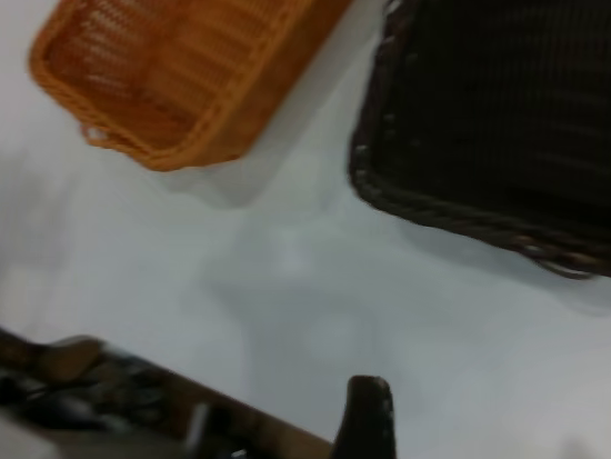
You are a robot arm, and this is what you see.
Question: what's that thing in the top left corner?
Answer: it's an orange-brown woven basket.

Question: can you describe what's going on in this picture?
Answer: two empty-looking woven baskets, one orange-brown and one very dark, sit on a shiny white surface. along the bottom left there's a brown edge with some blurry dark and metallic-looking parts. the whole shot is a bit out of focus.

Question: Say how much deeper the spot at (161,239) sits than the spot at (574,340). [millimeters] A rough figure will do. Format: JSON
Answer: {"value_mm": 169}

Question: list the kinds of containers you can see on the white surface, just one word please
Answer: baskets

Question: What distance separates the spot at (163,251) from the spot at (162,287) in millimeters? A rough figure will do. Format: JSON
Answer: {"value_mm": 34}

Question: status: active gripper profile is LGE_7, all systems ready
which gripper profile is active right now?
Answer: the active gripper profile is LGE_7.

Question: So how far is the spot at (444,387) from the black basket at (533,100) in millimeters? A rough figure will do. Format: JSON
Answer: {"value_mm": 224}

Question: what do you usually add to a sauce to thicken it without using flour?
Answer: a cornstarch slurry

